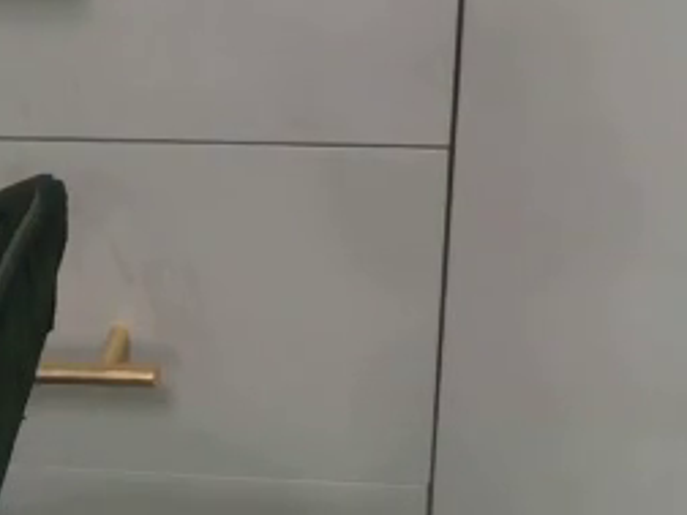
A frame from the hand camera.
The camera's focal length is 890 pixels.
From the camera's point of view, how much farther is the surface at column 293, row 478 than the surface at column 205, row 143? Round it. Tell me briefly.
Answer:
My estimate is 16cm.
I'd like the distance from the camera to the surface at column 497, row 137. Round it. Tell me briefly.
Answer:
37cm, roughly.
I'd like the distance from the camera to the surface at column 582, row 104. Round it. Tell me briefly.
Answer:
Close to 36cm.
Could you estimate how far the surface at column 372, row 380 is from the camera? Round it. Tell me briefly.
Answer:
Close to 48cm.
